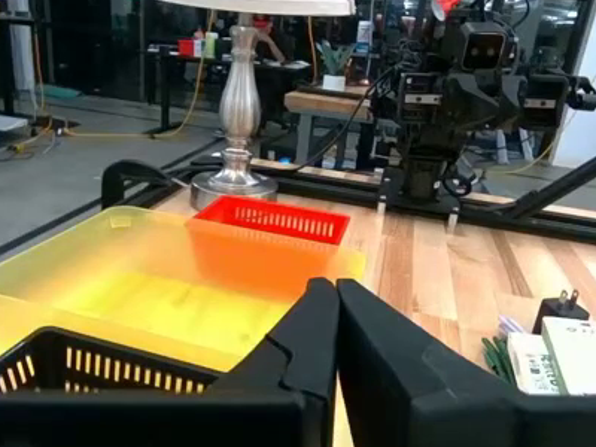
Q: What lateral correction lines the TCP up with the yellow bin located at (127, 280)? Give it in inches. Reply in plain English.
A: The TCP must translate sideways to align with the yellow bin located at (127, 280), by 6.9 inches left.
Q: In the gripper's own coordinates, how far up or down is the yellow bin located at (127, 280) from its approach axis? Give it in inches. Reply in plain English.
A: The up/down offset of the yellow bin located at (127, 280) from the tool axis, in the gripper frame, is 6.4 inches down.
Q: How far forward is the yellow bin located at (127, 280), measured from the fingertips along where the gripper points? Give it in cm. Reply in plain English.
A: Along the tool axis, the yellow bin located at (127, 280) sits beyond the tool tip by 32.6 centimeters.
